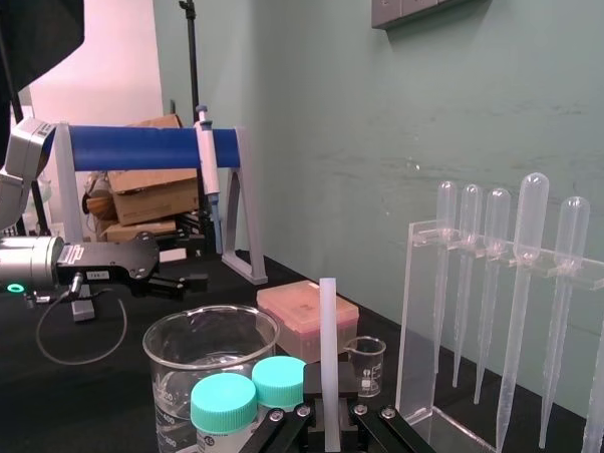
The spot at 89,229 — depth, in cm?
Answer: Approximately 238.9 centimeters.
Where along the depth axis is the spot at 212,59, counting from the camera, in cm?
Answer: Approximately 172.4 centimeters.
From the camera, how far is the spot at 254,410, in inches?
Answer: Approximately 8.0 inches.
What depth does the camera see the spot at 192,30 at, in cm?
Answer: Approximately 109.3 centimeters.
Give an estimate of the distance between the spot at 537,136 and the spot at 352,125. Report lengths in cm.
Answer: Approximately 46.4 centimeters.
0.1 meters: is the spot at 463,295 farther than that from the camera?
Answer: Yes.
